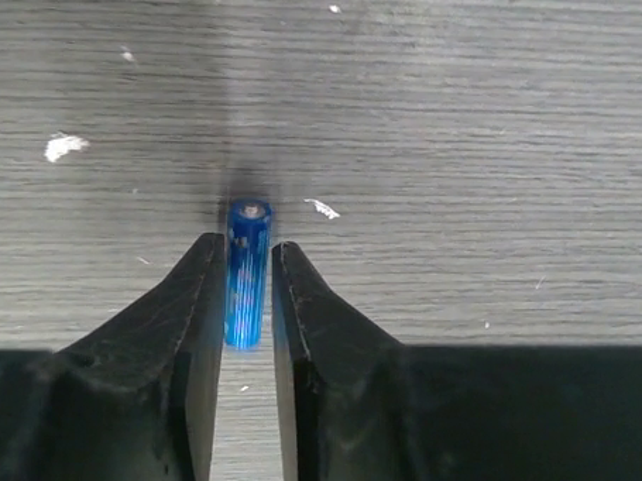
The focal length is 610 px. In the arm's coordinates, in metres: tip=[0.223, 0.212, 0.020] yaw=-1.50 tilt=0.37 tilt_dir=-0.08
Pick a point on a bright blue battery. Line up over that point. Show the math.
Bright blue battery: at (247, 226)
Going straight down, the gripper lands at: (246, 251)
Offset right in the picture ≈ 0.000 m
Offset up in the picture ≈ 0.007 m
Picture right, in the arm's axes = (cos(yaw), sin(yaw)) = (cos(-1.50), sin(-1.50)) = (0.071, -0.997)
Picture up, in the arm's axes = (-sin(yaw), cos(yaw)) = (0.997, 0.071)
Move = offset right × picture right + offset up × picture up = 0.000 × (0.071, -0.997) + 0.007 × (0.997, 0.071) = (0.007, 0.000) m
New position = tip + move = (0.223, 0.212) + (0.007, 0.000) = (0.230, 0.212) m
Length of the move = √(0.007² + 0.000²) = 0.007 m
Lined up to begin with (within 0.02 m)? 0.007 < 0.02, so yes
